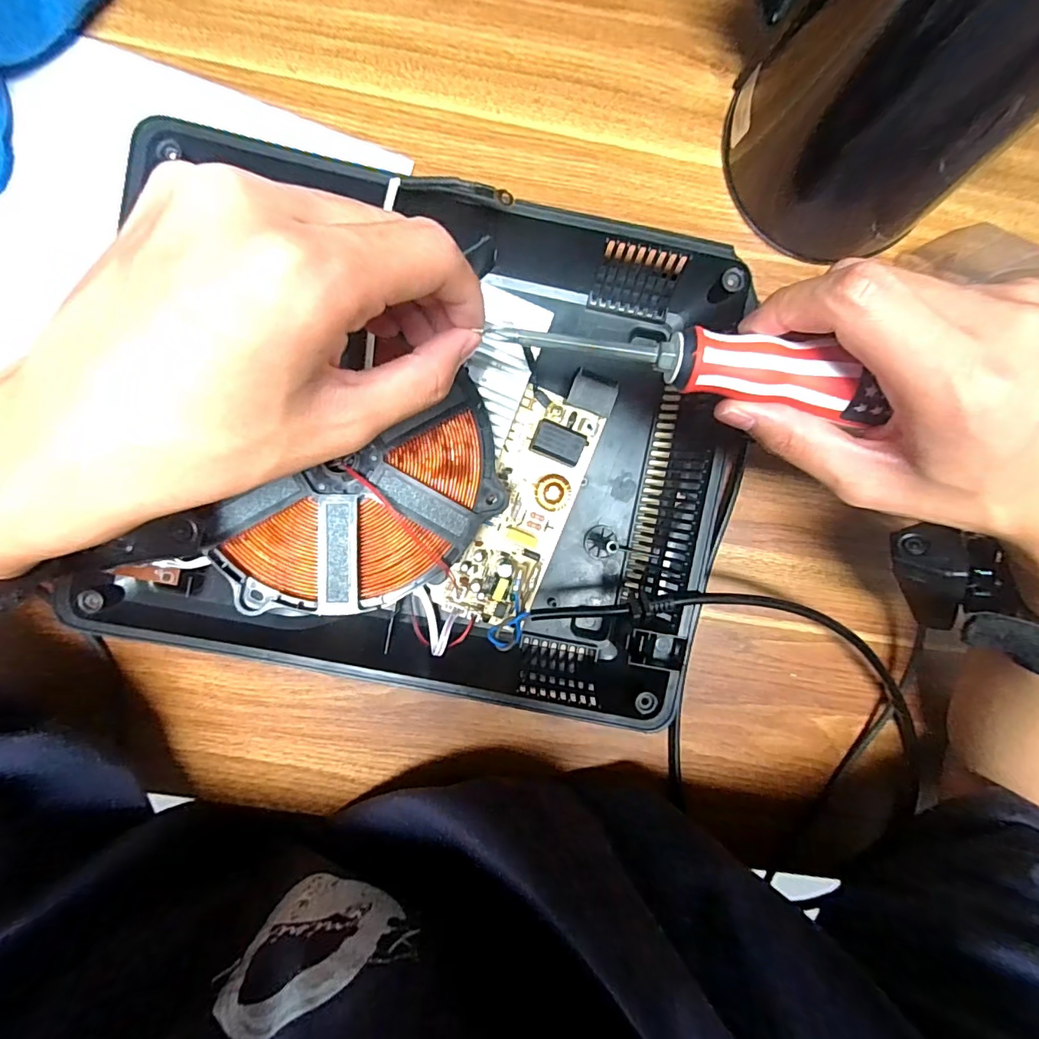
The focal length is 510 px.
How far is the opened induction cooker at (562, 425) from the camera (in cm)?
29.5
